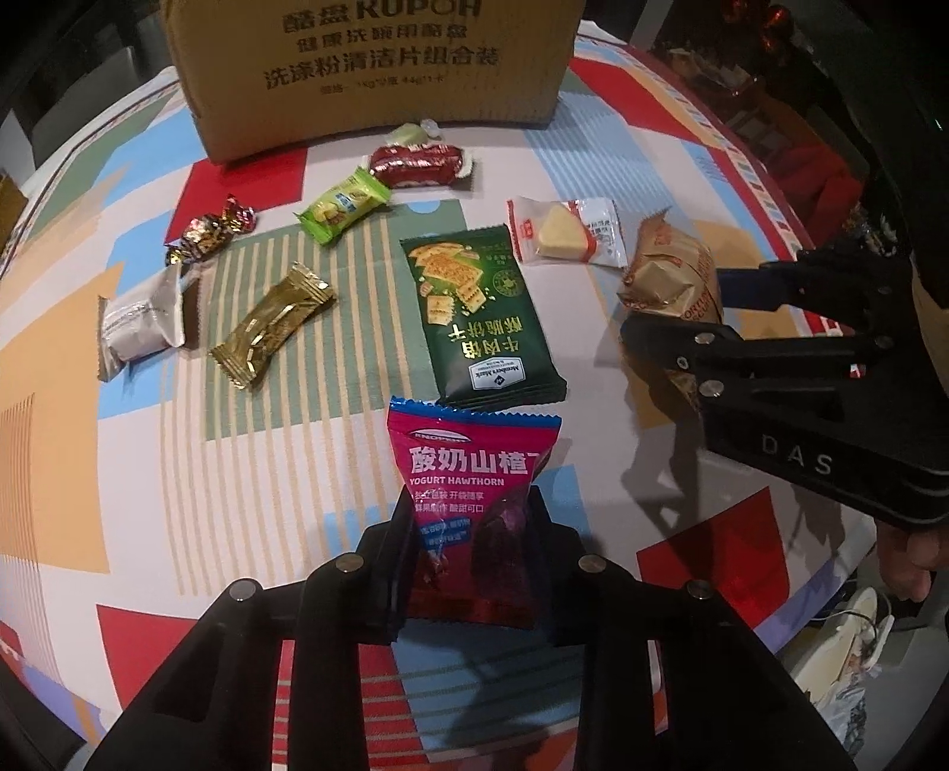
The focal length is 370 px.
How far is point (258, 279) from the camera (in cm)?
14.8
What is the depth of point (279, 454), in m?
0.129
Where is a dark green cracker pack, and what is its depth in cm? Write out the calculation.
Position in the image: (474, 308)
Edge pixels: (423, 334), (534, 308)
Apparent span = √((534 - 423)² + (334 - 308)²) = 114 px
Actual span ≈ 4.7 cm
Depth = focal length × actual span / apparent span = 370 × 4.7 / 114 = 15.3 cm
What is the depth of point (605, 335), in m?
0.159
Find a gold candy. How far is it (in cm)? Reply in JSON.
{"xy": [273, 324], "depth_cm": 13.4}
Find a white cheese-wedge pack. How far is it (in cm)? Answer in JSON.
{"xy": [563, 231], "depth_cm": 16.2}
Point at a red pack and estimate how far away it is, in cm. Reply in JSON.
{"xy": [416, 163], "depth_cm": 15.7}
